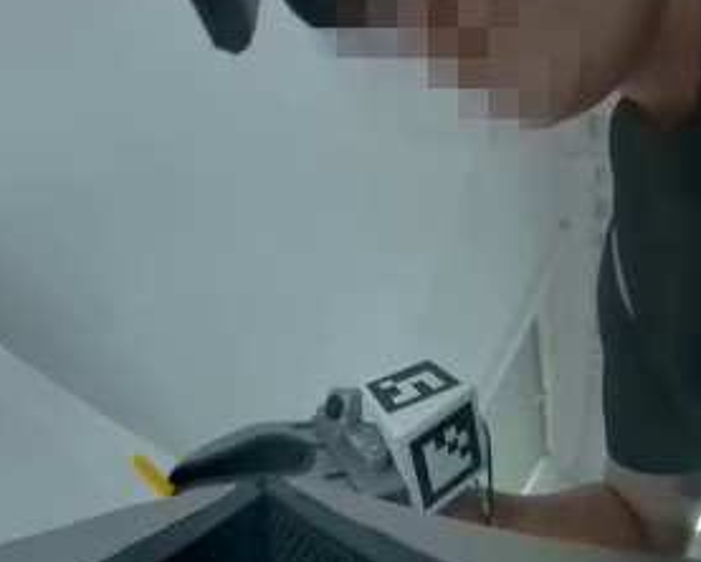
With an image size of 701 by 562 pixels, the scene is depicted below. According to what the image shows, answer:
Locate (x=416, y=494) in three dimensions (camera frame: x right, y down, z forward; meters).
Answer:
(0.039, 0.112, 0.192)

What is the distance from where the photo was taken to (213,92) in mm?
548

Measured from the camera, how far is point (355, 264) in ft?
2.86

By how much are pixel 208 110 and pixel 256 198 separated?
6.81 inches

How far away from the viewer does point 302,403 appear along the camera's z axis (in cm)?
85.3

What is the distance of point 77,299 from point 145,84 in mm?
339

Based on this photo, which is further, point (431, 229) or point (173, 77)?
point (431, 229)

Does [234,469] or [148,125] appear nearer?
[234,469]

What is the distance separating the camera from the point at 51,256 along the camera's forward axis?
0.42 meters

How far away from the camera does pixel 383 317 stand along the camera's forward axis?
996 mm

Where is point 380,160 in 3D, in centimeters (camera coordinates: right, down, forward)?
(7.4, -26.8, 85.8)

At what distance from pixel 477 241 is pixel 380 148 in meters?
0.56

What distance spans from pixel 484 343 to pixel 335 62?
117.4 cm

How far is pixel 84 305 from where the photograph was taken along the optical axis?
46.4 centimetres

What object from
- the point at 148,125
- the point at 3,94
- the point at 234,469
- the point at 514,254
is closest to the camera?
the point at 234,469

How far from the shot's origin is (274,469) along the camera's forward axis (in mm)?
224

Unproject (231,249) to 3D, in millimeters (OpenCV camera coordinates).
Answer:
(-202, -56, 632)

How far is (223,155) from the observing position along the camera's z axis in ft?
1.92

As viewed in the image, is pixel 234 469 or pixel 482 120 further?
pixel 482 120

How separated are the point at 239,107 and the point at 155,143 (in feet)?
0.53

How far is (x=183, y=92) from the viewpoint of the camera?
51.2cm

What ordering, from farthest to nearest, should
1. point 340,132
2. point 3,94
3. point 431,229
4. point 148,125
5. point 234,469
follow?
point 431,229
point 340,132
point 148,125
point 3,94
point 234,469
